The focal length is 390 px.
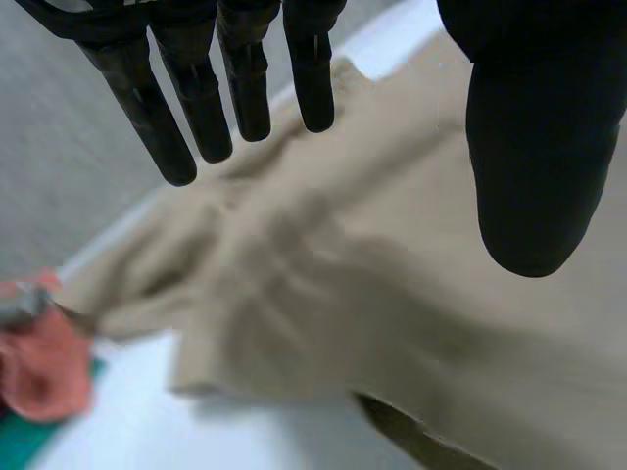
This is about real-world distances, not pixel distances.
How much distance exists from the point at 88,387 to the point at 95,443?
0.172ft

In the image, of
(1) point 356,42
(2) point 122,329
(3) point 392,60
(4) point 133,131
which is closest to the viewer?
(2) point 122,329

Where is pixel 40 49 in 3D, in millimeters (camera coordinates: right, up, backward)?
(-423, 292, -589)

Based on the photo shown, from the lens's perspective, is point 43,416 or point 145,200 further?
point 145,200

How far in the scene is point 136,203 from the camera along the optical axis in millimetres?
707

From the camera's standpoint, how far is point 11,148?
0.590 metres

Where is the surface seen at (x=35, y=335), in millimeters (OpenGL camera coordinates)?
(-283, -99, -387)

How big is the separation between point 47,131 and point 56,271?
9.16 inches

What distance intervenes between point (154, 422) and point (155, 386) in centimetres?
2.9

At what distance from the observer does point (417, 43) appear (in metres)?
0.556

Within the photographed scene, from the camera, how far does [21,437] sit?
0.877 ft

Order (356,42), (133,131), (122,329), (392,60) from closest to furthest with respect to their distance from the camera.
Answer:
(122,329), (392,60), (133,131), (356,42)

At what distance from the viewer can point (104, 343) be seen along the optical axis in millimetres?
346

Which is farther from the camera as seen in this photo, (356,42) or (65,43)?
(356,42)

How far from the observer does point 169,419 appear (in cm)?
24.8

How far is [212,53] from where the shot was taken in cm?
73.2

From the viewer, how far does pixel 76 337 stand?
0.364m

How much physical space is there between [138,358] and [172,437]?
89mm

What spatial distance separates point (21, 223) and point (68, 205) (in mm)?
72

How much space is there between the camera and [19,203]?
607 millimetres

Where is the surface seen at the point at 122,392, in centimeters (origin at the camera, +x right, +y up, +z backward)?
(-14.1, -11.3, -28.1)

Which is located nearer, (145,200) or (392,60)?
(392,60)

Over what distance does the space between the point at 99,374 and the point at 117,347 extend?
29 millimetres
